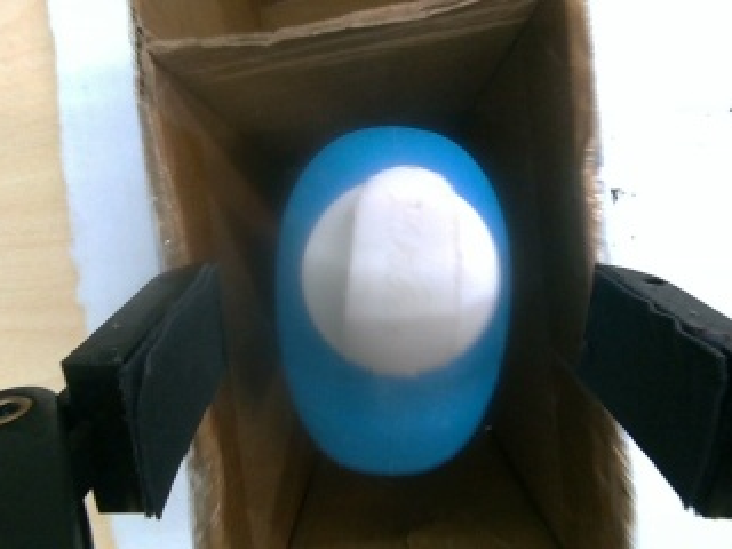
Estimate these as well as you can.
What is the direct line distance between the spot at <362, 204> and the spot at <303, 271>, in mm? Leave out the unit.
20
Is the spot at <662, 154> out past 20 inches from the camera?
No
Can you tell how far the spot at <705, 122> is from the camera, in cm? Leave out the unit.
26.8
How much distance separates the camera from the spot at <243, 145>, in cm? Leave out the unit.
16.9
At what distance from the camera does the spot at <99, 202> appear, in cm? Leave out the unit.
28.6
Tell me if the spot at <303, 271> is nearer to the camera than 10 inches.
Yes
